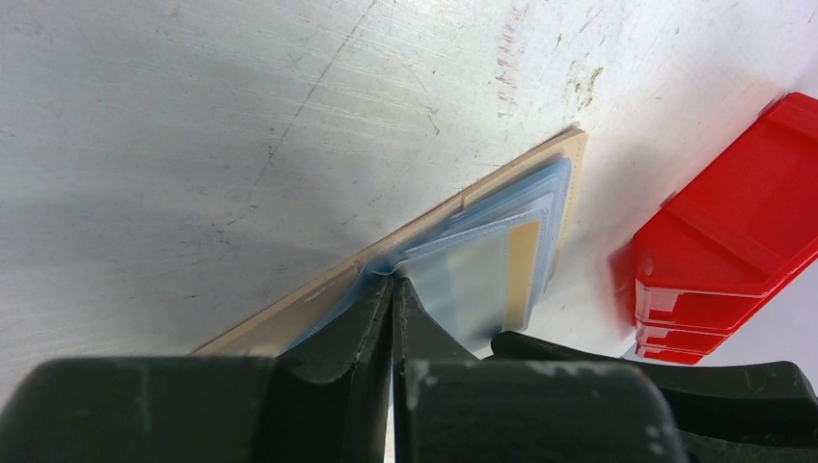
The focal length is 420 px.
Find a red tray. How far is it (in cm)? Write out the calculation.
Pixel: (733, 212)
Opposite edges: (689, 184), (784, 288)
Apparent span = √((784 − 689)² + (288 − 184)²) = 141 px
Physical span ≈ 8.5 cm
Distance = focal length × physical span ÷ apparent span = 420 × 8.5 ÷ 141 = 25.3 cm
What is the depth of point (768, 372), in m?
0.170
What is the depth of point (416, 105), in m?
0.110
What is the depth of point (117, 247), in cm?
8.8
